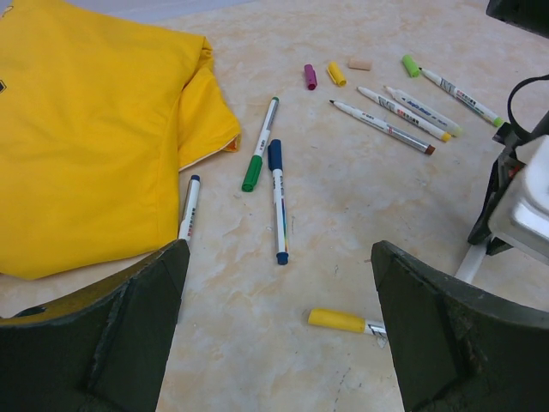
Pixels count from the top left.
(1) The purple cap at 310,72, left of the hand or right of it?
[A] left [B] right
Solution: B
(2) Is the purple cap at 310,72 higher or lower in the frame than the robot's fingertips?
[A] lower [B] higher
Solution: B
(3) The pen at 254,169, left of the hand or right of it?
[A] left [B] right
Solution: A
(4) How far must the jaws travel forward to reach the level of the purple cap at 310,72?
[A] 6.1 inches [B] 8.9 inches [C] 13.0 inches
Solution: C
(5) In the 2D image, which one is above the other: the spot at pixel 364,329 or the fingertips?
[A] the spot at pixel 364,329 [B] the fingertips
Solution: B
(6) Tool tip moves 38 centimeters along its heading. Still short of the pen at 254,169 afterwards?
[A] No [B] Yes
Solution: A
